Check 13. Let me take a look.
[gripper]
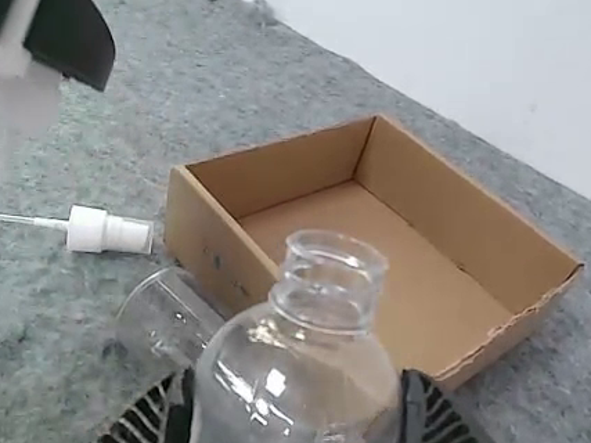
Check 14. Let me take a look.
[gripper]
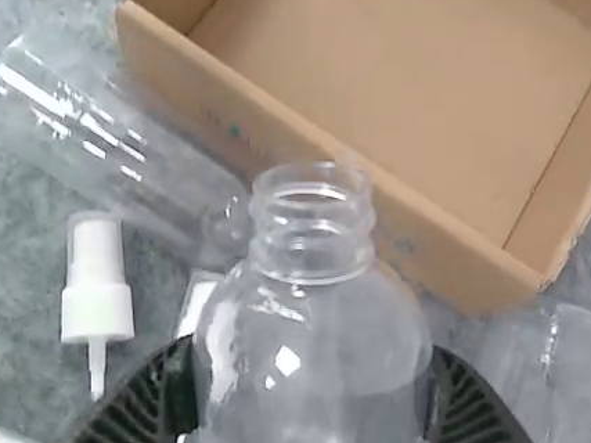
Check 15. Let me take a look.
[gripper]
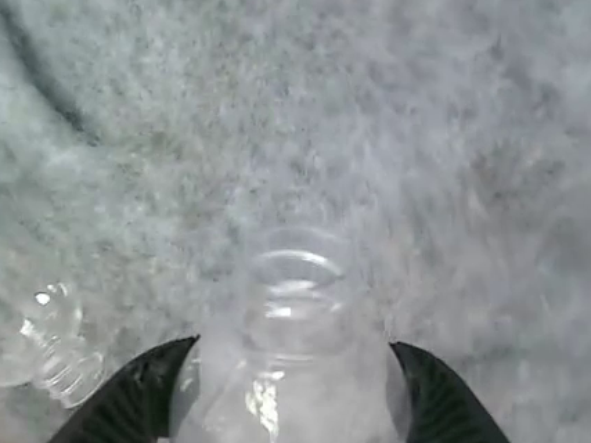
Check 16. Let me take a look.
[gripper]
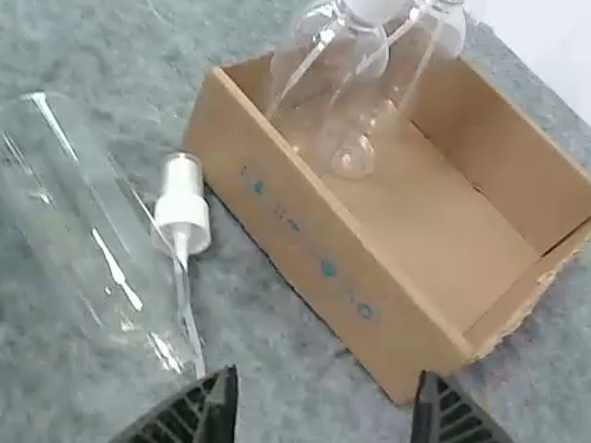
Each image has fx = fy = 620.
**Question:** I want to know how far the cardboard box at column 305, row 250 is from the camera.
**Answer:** 27 cm

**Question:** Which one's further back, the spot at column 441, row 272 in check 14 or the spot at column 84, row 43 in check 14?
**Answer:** The spot at column 84, row 43 in check 14

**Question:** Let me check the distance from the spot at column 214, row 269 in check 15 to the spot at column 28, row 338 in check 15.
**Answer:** 7 cm

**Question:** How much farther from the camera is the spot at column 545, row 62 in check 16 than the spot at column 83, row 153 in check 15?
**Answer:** 38 cm

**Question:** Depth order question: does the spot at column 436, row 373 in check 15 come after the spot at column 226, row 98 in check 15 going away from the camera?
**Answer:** No

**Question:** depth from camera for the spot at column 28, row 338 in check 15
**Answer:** 21 cm

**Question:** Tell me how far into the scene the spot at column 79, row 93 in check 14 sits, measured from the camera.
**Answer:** 24 cm

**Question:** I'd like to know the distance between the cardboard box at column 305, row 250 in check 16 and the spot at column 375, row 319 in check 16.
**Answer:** 4 cm

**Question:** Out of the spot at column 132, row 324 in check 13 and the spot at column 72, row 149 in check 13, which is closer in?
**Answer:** The spot at column 132, row 324 in check 13

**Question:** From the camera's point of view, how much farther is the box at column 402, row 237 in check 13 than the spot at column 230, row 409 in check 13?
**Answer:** 27 cm

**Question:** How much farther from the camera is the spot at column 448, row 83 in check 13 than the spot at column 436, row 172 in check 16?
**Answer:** 12 cm

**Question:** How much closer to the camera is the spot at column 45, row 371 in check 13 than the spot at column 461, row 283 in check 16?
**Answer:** 8 cm

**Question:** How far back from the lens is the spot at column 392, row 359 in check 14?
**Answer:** 11 cm

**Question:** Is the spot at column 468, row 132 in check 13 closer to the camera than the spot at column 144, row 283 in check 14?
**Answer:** No

